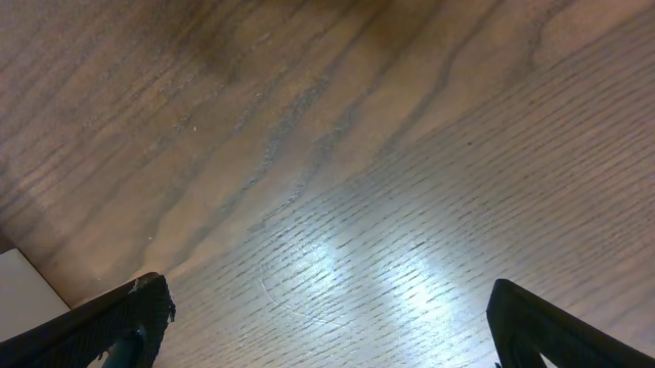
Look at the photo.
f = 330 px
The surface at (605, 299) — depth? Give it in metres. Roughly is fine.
around 0.18 m
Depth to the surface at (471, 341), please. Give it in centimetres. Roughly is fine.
around 20 cm
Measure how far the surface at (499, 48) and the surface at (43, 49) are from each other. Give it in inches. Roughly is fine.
around 8 in
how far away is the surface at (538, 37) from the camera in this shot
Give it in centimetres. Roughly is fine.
around 14 cm
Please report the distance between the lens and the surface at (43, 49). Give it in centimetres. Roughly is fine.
around 15 cm
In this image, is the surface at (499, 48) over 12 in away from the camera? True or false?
false
